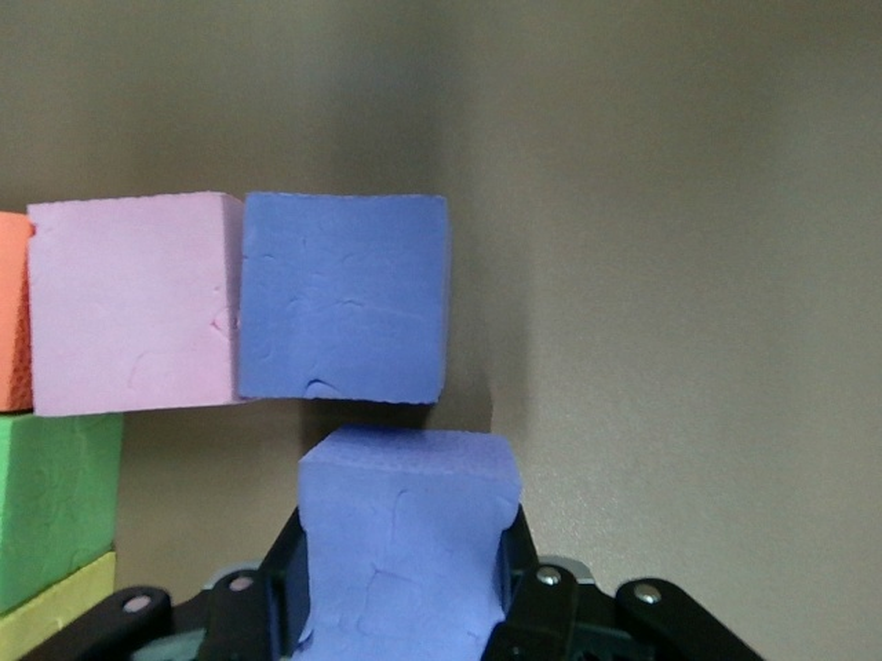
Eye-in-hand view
When the orange cube near <17, 398> is dragged toward the photo's centre, which side of it leads, right or left? right
Should I advise someone starting from the placed purple block near <405, 510> to search to the right in the image for the green cube near <59, 462>? no
If the items were numbered upward starting from the bottom of the picture, which of the pink block near <132, 274> or the green cube near <59, 462> gets the smaller number? the green cube
To narrow the gap between the placed purple block near <405, 510> and the pink block near <132, 274> by nudging only the pink block near <132, 274>, which side of the pink block near <132, 274> do you touch, left or right, in the camera's view? left
